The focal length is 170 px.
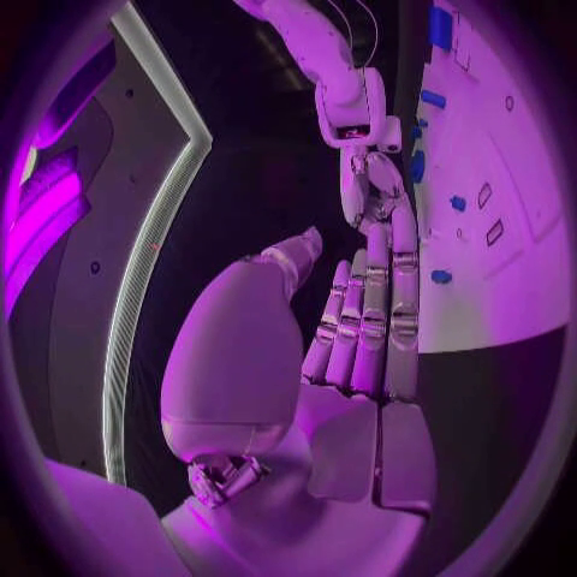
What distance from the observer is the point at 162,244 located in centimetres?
123.6

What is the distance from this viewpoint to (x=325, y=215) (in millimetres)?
781

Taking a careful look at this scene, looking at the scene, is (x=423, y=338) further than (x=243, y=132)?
No

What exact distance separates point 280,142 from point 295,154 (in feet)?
0.692

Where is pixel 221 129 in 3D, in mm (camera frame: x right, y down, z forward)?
(-814, -1471, 1421)

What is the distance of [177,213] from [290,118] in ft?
4.211

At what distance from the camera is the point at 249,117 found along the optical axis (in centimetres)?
122.5

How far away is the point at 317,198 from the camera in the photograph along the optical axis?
2.703 ft

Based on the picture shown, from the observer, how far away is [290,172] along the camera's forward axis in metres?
0.934

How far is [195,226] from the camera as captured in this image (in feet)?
3.717

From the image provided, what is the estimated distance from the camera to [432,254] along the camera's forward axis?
0.217 metres

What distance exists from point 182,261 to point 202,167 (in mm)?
921

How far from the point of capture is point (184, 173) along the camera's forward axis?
4.458 ft

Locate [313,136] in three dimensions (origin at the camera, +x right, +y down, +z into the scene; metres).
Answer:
(0.147, -0.866, 0.957)

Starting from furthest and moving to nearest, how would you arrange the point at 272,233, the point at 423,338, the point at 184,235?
1. the point at 184,235
2. the point at 272,233
3. the point at 423,338

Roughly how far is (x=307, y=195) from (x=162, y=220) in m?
1.381

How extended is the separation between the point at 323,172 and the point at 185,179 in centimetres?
148.1

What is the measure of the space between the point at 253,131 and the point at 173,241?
3.565 feet

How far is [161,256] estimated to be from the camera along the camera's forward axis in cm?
120.8

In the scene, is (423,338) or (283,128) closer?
(423,338)

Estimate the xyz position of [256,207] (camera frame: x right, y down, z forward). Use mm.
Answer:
(-224, -407, 953)

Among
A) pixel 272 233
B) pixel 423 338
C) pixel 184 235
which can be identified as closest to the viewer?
pixel 423 338

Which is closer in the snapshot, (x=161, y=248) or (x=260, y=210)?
(x=260, y=210)
